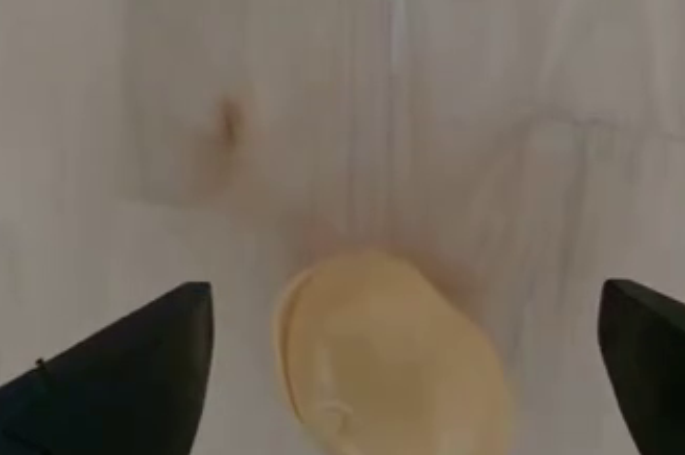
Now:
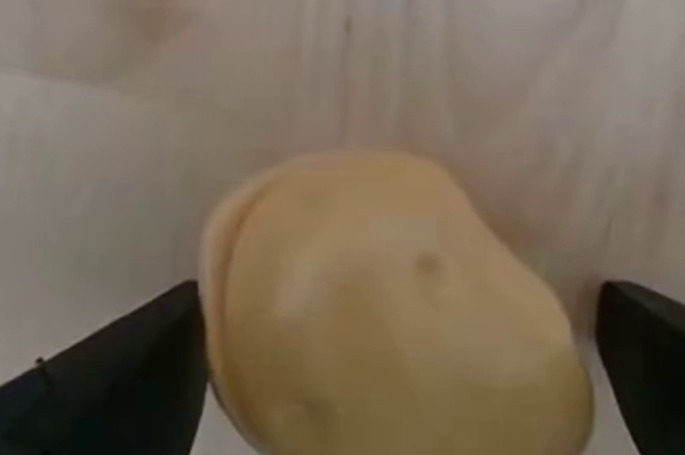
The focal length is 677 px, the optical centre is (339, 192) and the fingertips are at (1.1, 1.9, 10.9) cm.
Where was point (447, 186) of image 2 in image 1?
[418, 270]
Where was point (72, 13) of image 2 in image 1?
[172, 162]
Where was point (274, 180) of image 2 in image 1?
[311, 275]
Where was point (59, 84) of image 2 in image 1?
[166, 209]
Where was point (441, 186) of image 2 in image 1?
[414, 271]
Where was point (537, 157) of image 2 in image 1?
[479, 242]
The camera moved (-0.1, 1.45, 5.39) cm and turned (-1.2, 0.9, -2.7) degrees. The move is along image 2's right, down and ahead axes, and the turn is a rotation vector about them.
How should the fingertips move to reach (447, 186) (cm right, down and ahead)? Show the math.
In image 1: (418, 270)
Lens distortion: small
Without the rotation = (418, 270) rotated by (1.2, -0.9, 2.7) degrees = (404, 259)
Disparity in y = 259 - 186 = 73 px
Pixels from centre = 259 - 192 = 67 px
Depth = (focal length * move down - pixels from centre * move ahead) / disparity = (677 * 1.45 - 67 * 5.39) / 73 = (981.65 - 361.13) / 73 = 620.52 / 73 = 8.5 cm
Right of the camera = (x - centre x) * depth / focal length = (447 - 339) * 8.5 / 677 = 1.4 cm
Down from the camera = (y - centre y) * depth / focal length = (186 - 192) * 8.5 / 677 = -0.1 cm
From the fingertips = (right, down, depth) - fingertips = (1.4, -0.1, 8.5) - (1.1, 1.9, 10.9) = (0.3, -2.0, -2.4) cm
Between the fingers? no
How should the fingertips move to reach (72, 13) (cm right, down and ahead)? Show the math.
In image 1: (172, 162)
Lens distortion: small
Without the rotation = (172, 162) rotated by (1.2, -0.9, 2.7) degrees = (162, 140)
Disparity in y = 140 - 13 = 127 px
Pixels from centre = 140 - 192 = -52 px
Depth = (focal length * move down - pixels from centre * move ahead) / disparity = (677 * 1.45 - (-52) * 5.39) / 127 = (981.65 - (-280.28)) / 127 = 1261.93 / 127 = 9.9 cm
Right of the camera = (x - centre x) * depth / focal length = (72 - 339) * 9.9 / 677 = -3.9 cm
Down from the camera = (y - centre y) * depth / focal length = (13 - 192) * 9.9 / 677 = -2.6 cm
From the fingertips = (right, down, depth) - fingertips = (-3.9, -2.6, 9.9) - (1.1, 1.9, 10.9) = (-5.0, -4.5, -1.0) cm
Between the fingers? no
